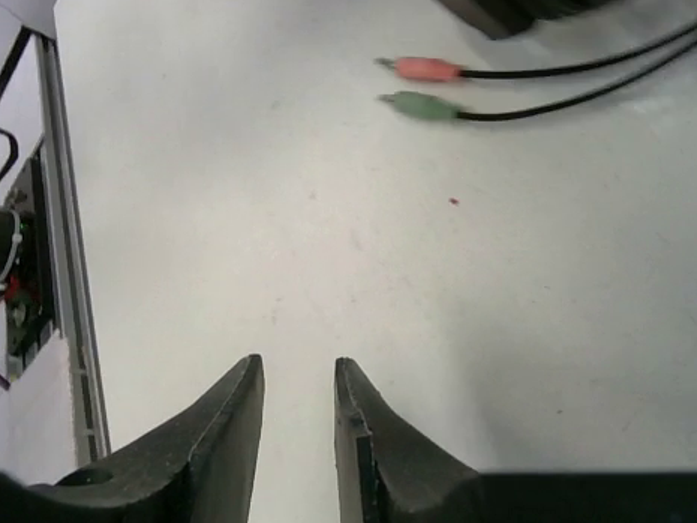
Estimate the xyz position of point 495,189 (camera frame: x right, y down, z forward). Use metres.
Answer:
(0.051, -0.025, 0.209)

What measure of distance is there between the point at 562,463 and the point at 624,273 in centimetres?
5.8

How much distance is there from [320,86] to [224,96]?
8.6 centimetres

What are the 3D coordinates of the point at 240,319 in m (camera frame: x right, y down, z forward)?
(-0.053, 0.029, 0.286)

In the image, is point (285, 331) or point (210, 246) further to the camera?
point (210, 246)

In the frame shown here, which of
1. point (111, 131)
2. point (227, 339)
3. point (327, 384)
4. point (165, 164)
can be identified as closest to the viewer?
point (327, 384)

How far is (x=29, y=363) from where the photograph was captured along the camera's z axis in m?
0.459

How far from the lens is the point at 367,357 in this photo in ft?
0.745

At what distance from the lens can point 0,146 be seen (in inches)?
25.65

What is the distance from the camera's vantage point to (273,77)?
32.1cm

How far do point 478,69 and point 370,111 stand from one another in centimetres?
5.2

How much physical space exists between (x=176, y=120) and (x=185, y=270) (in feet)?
0.365

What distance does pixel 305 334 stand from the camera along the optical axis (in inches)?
9.97

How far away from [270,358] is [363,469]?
0.186 metres

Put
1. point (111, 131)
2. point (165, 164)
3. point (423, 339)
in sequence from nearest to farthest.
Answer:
point (423, 339), point (165, 164), point (111, 131)

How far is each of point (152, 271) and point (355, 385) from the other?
0.267 metres

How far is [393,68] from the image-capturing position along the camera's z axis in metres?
0.261

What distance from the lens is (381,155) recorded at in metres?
0.251

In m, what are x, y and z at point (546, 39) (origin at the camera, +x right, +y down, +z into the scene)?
(0.068, -0.077, 0.212)

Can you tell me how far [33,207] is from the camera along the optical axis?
519 mm

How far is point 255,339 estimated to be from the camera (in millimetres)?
274

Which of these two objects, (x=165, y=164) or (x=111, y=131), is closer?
(x=165, y=164)

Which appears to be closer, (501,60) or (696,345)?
(696,345)
